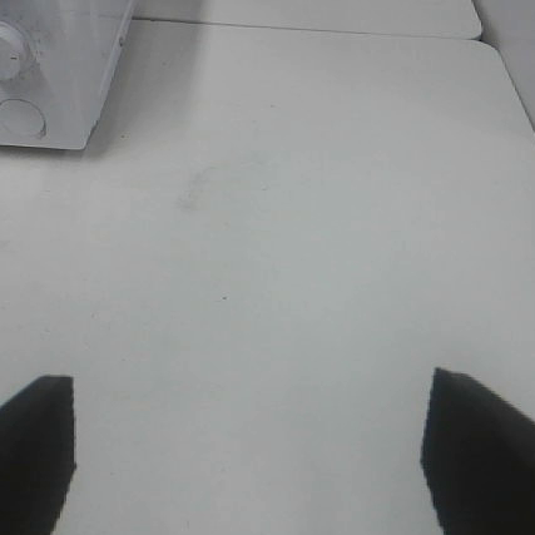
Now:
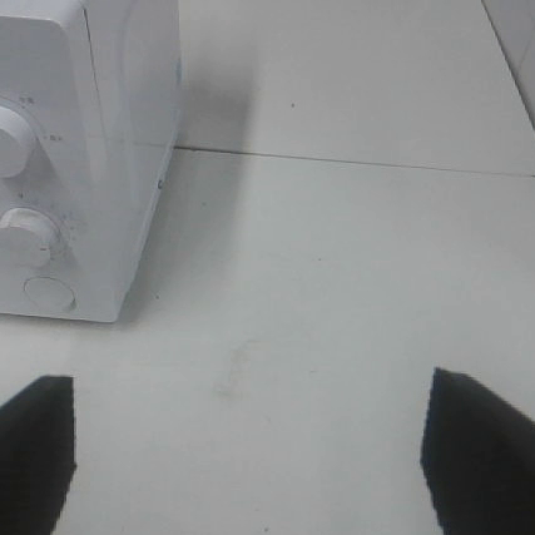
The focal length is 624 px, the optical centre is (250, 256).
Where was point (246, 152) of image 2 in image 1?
[203, 21]
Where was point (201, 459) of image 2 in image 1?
[166, 253]
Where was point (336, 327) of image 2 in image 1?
[286, 157]
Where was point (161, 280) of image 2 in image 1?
[125, 123]
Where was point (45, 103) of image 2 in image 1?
out of view
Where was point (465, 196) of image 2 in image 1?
[406, 55]
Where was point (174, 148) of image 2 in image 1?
[134, 16]
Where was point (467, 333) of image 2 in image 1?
[404, 159]
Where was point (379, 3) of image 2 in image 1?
out of view
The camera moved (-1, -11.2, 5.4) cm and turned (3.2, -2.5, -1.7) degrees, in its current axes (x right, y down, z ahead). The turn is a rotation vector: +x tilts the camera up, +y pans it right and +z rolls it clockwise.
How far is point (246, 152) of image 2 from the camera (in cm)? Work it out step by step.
Match in image 1: (203, 21)
Lens distortion: small
Without the rotation = (203, 21) rotated by (-3.2, 2.5, 1.7) degrees = (237, 60)
Disparity in y = 60 - 152 = -92 px
Pixels from centre = 60 - 256 = -196 px
Depth = (focal length * move down - pixels from centre * move ahead) / disparity = (624 * (-11.2) - (-196) * 5.4) / (-92) = (-6988.8 - (-1058.4)) / (-92) = -5930.4 / (-92) = 64.5 cm
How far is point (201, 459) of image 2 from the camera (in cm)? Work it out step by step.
Match in image 1: (166, 253)
Lens distortion: small
Without the rotation = (166, 253) rotated by (-3.2, 2.5, 1.7) degrees = (193, 286)
Disparity in y = 286 - 459 = -173 px
Pixels from centre = 286 - 256 = 30 px
Depth = (focal length * move down - pixels from centre * move ahead) / disparity = (624 * (-11.2) - 30 * 5.4) / (-173) = (-6988.8 - 162) / (-173) = -7150.8 / (-173) = 41.3 cm
